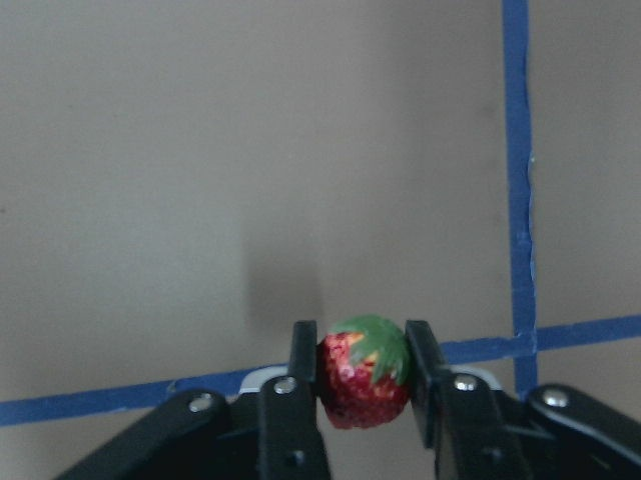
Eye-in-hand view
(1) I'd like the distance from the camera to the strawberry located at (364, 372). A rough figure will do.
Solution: Somewhere near 13 cm.
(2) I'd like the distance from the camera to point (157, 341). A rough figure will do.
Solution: Somewhere near 17 cm.
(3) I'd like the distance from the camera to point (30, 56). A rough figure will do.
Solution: Somewhere near 15 cm.
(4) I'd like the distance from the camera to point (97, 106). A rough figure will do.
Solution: Somewhere near 16 cm.
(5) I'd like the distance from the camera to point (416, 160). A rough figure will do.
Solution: Somewhere near 17 cm.
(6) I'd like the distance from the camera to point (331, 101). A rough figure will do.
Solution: Somewhere near 17 cm.
